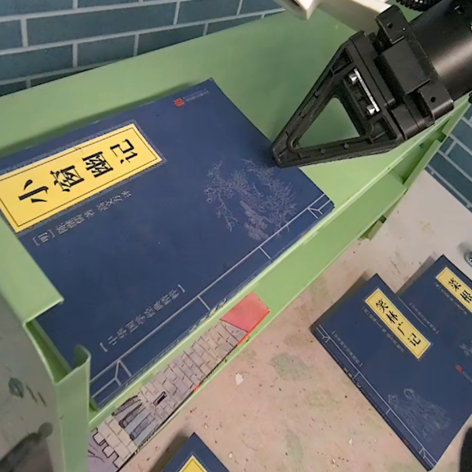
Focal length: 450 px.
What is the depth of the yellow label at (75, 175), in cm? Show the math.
Actual size ≈ 3.1 cm
Endpoints: (63, 150), (86, 198)
Size in the image = √((86 − 63)² + (198 − 150)²) = 53 px
Distance from the camera = focal length × actual size ÷ size in the image = 450 × 3.1 ÷ 53 = 26.3 cm
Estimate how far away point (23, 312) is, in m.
0.13
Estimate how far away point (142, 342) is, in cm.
20.9
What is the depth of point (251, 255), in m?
0.25
